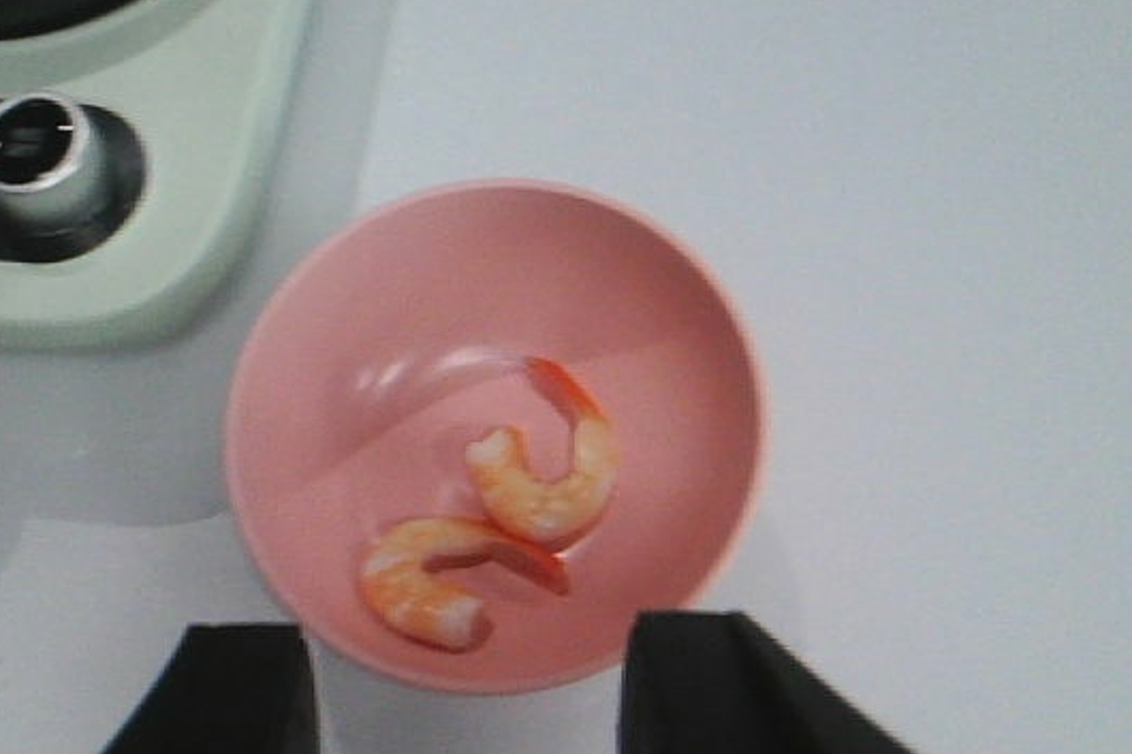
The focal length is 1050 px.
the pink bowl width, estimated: 13.0 cm
